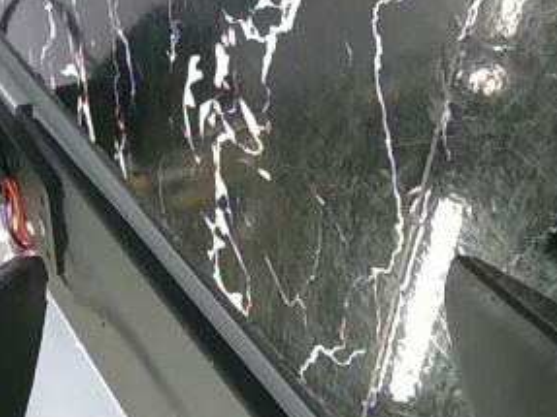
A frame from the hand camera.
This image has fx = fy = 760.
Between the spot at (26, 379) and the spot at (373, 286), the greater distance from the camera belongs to the spot at (373, 286).
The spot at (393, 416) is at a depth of 8.3 in.
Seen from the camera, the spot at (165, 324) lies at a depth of 13.3 in.
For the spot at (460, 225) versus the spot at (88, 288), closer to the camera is the spot at (460, 225).
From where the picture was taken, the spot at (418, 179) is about 6.8 in away.
